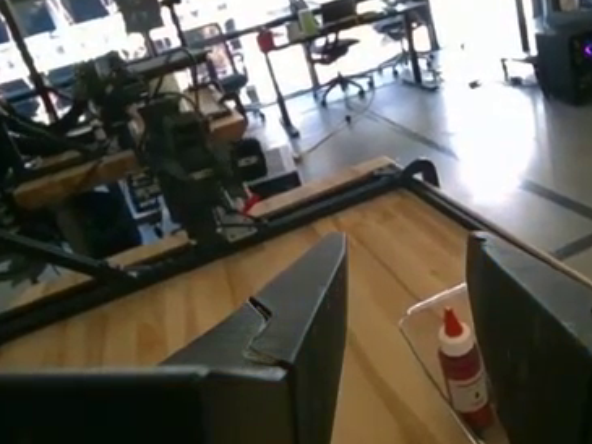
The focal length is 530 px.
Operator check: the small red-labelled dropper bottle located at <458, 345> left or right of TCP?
right

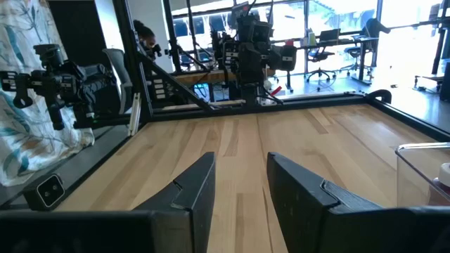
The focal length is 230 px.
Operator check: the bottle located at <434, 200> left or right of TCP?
right

